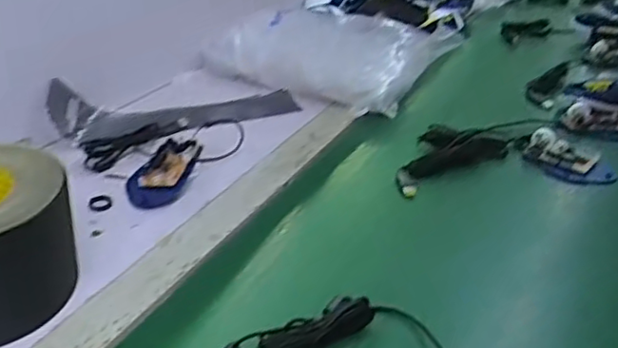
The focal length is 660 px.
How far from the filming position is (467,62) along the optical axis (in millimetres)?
1556

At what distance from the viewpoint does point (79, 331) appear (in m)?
0.527

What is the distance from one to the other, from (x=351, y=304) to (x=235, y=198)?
0.747 feet

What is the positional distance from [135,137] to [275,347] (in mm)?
388

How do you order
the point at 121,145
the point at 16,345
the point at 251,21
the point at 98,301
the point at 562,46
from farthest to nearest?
1. the point at 562,46
2. the point at 251,21
3. the point at 121,145
4. the point at 98,301
5. the point at 16,345

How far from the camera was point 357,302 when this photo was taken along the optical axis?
542mm

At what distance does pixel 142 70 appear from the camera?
3.329ft

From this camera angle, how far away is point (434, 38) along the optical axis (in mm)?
1092

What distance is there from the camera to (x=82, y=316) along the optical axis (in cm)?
54.3

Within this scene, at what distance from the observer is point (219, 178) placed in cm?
75.5

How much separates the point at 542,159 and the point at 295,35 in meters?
0.440

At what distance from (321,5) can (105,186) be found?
765mm

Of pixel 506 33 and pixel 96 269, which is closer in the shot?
pixel 96 269

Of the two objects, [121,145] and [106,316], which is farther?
[121,145]

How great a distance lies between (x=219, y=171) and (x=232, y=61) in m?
0.318

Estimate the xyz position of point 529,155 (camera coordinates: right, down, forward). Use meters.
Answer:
(0.288, -0.024, 0.862)

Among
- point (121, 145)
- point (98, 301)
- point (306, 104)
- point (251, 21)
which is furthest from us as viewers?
point (251, 21)

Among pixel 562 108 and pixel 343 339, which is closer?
pixel 343 339

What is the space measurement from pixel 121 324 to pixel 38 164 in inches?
6.04

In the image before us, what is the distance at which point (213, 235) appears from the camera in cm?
66.2

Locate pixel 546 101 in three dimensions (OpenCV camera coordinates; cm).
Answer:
(39.3, -12.1, 109.1)

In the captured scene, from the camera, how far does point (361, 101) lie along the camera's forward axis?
37.38 inches

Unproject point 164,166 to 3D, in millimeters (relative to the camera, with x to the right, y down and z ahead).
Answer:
(-161, -8, 731)
